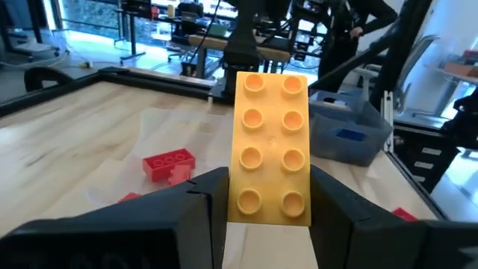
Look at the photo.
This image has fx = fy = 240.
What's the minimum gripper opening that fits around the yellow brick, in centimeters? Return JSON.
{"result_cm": 3.1}
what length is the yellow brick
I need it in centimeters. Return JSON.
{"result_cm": 6.2}
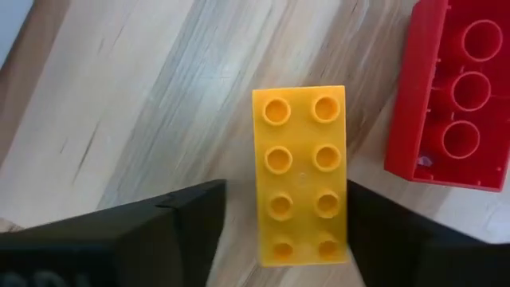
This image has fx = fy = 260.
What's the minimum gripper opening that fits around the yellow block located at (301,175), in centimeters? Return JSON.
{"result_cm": 3.0}
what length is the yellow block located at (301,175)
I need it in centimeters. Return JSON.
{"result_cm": 6.1}
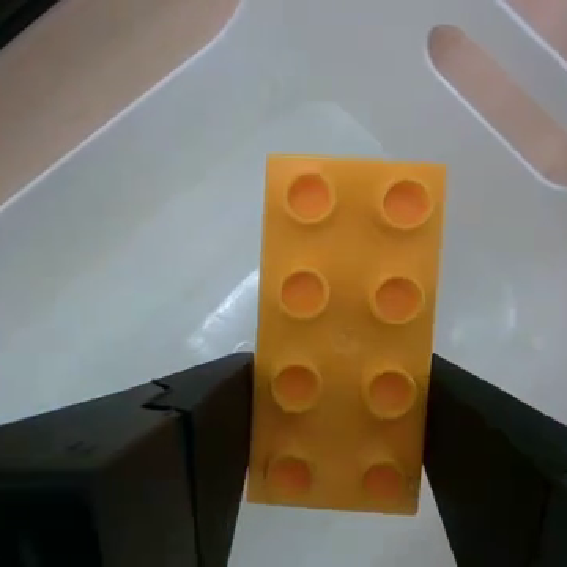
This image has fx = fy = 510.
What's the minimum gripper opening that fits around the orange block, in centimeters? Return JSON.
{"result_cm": 3.2}
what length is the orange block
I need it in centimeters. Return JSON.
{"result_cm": 6.5}
